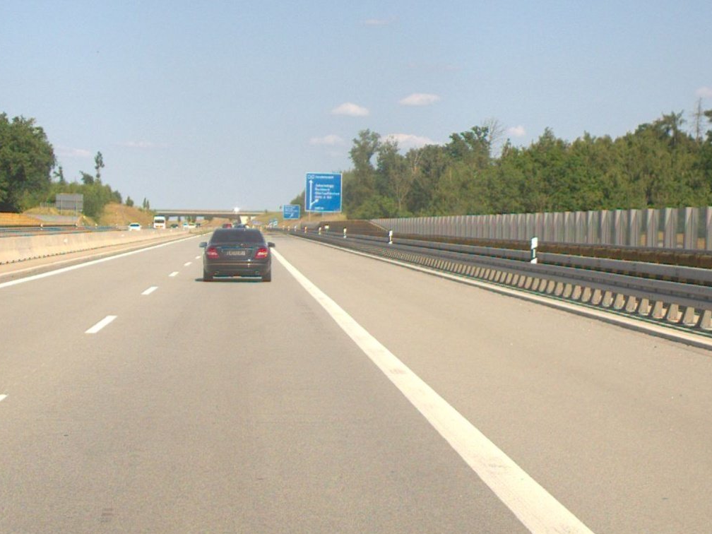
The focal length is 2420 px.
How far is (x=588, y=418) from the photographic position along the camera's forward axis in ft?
62.0

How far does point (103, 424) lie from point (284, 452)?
2505mm

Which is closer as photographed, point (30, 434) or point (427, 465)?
point (427, 465)

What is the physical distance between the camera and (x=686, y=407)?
19.8 m

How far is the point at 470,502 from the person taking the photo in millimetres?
13315

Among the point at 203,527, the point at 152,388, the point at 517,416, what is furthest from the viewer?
the point at 152,388

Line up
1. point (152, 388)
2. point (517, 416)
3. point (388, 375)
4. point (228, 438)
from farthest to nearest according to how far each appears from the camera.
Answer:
point (388, 375), point (152, 388), point (517, 416), point (228, 438)

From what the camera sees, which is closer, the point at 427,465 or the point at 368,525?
the point at 368,525

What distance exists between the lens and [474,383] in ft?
74.7

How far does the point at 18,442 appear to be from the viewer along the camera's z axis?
16608 millimetres

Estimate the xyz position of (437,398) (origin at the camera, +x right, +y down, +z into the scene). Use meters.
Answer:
(0.70, 1.12, 20.90)

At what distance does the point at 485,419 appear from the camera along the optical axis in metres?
18.7

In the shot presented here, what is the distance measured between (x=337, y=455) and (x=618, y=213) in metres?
39.0

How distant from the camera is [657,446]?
16506 mm

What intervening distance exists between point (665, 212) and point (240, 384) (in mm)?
26827

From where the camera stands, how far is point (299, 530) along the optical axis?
12.2m

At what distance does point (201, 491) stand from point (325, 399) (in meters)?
6.78

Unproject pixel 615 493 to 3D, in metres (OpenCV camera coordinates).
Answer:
(1.46, 1.27, 13.74)

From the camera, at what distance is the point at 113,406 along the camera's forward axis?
65.2 ft

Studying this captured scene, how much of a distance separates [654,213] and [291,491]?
115 feet

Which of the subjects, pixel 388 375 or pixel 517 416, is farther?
pixel 388 375

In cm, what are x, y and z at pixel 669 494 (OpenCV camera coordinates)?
(177, 127, 1373)

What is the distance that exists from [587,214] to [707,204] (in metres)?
15.8
